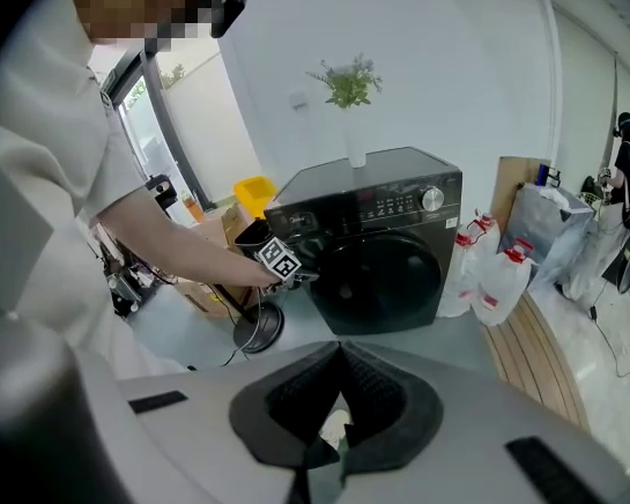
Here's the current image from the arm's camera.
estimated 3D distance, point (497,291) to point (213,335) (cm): 201.2
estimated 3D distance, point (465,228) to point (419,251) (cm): 42.7
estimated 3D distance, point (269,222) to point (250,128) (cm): 86.8
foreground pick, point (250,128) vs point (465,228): point (465,228)
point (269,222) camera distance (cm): 55.1
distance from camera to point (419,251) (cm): 47.6
